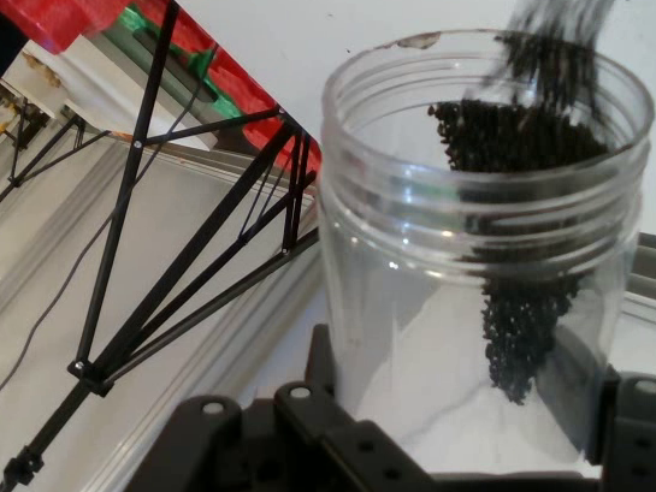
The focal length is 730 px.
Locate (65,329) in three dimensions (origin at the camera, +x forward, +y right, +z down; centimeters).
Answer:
(203.0, -73.3, 23.2)

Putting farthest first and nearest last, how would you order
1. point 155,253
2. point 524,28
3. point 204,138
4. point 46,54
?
1. point 155,253
2. point 46,54
3. point 204,138
4. point 524,28

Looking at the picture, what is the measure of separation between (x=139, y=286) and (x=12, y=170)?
1.82 metres

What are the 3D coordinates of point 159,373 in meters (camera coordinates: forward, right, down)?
(1.262, -0.292, 0.222)

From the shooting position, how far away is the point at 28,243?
2.73m

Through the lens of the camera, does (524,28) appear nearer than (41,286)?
Yes

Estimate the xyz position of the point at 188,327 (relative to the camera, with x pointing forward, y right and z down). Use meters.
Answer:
(0.877, -0.169, 0.099)

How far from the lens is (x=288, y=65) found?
0.69 metres

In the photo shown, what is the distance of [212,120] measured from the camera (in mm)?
1349

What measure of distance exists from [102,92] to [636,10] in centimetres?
149.3

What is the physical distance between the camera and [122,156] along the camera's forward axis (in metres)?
2.81

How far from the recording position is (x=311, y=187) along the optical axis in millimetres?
1255

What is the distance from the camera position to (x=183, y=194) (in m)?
2.02

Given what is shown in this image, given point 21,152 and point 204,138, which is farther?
point 21,152

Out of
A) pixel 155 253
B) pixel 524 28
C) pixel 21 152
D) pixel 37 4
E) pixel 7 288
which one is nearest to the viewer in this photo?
pixel 524 28

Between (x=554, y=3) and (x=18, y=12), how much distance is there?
0.60 m

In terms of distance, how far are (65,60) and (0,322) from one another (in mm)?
1238

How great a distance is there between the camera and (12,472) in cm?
85.9

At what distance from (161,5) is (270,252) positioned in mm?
505

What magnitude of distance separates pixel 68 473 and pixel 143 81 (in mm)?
720

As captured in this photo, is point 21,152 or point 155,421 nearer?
point 155,421

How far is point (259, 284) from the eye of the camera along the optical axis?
3.858ft

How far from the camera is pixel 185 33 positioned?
1.02 meters
